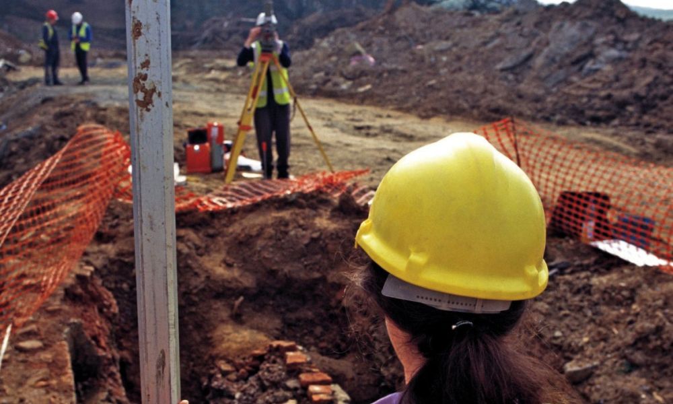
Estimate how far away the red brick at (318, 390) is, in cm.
340.4
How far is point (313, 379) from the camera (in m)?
3.52
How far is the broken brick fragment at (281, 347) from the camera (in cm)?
387.1
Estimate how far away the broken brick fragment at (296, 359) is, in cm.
365.4
